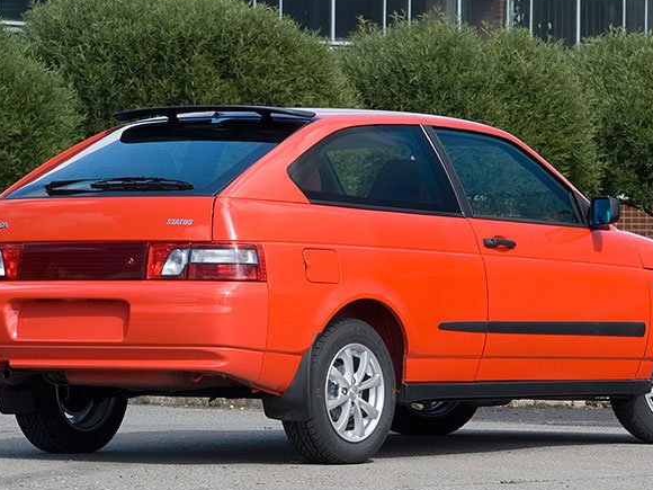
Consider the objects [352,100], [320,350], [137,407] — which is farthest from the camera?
[352,100]

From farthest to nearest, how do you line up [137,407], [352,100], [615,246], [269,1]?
[269,1] → [352,100] → [137,407] → [615,246]

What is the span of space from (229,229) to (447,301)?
1355 mm

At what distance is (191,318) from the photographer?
8116mm

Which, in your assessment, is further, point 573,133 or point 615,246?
point 573,133

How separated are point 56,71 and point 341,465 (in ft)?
92.5

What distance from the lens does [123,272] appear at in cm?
835

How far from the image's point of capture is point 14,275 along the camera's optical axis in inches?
341

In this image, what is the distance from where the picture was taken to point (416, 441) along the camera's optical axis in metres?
10.5

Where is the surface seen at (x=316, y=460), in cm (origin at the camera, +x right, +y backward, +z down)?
(-4, -862, 100)

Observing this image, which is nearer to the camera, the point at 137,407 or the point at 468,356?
the point at 468,356

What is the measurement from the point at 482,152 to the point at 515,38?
99.9ft

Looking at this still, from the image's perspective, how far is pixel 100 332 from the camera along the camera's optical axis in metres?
8.32

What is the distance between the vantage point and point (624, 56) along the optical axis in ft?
140

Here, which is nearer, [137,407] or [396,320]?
[396,320]

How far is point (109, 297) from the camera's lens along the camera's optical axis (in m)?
8.30

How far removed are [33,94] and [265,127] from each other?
84.9 ft

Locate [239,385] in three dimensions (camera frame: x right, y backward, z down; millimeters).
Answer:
(-394, -8414, 636)

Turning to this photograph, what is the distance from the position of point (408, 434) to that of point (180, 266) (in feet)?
9.98

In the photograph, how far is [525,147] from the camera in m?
9.95

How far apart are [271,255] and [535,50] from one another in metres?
31.8

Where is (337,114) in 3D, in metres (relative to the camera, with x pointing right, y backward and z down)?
(0.05, -9.09, -0.64)

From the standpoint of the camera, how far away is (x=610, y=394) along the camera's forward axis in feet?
32.6
